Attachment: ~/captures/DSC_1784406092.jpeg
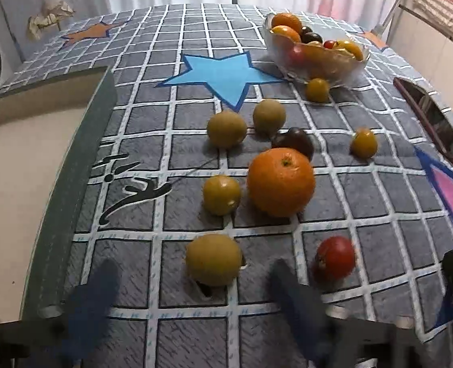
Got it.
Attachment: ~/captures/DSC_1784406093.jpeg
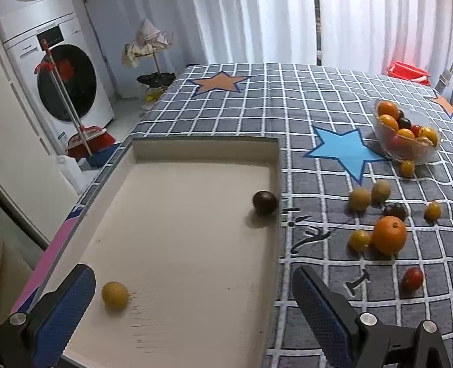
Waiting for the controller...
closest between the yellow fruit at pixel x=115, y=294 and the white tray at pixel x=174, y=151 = the yellow fruit
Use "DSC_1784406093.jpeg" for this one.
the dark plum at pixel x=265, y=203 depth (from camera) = 9.6 inches
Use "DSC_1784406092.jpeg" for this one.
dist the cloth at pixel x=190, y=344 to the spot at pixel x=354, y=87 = 11.9 inches
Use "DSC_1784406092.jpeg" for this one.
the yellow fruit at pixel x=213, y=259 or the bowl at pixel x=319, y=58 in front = the yellow fruit
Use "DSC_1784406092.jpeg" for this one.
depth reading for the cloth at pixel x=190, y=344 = 3.8 inches
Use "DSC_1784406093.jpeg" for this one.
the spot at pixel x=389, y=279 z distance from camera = 7.5 inches
